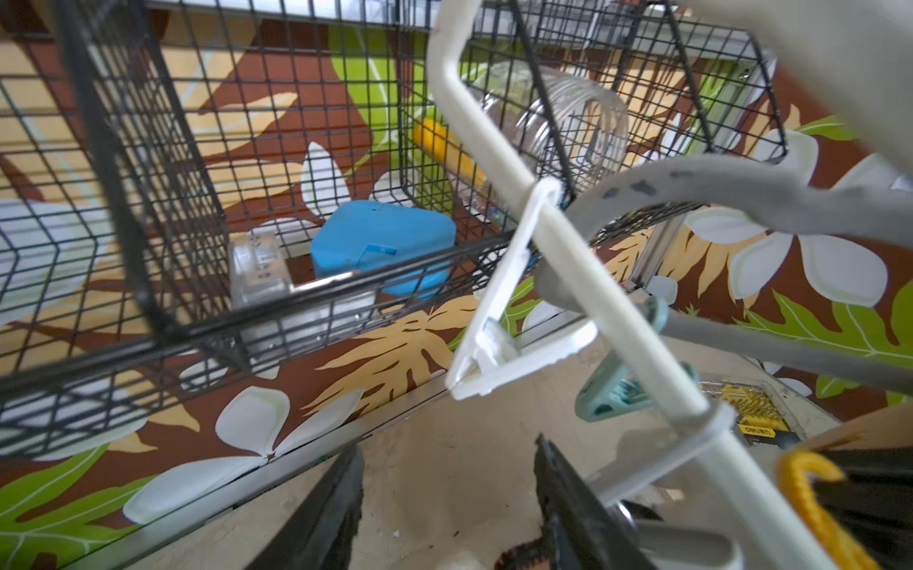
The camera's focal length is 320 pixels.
To aim at the white clip, where should the TCP go, across and up or down in cm?

1.2 centimetres right; 1.6 centimetres up.

Range to the white clip in cm?

10.9 centimetres.

